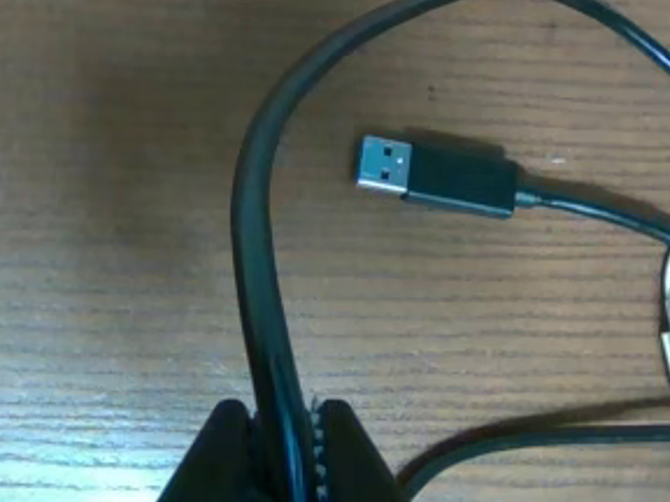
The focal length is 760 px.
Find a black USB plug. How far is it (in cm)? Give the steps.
Pixel: (457, 180)
Edges: (359, 164), (515, 189)
Apparent size = √((515 - 359)² + (189 - 164)²) = 158 px
Physical size ≈ 4.0 cm
Distance from the camera = focal length × physical size / apparent size = 760 × 4.0 / 158 = 19.2 cm
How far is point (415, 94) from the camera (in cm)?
19.0
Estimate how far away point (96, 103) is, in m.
0.175
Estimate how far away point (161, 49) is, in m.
0.179
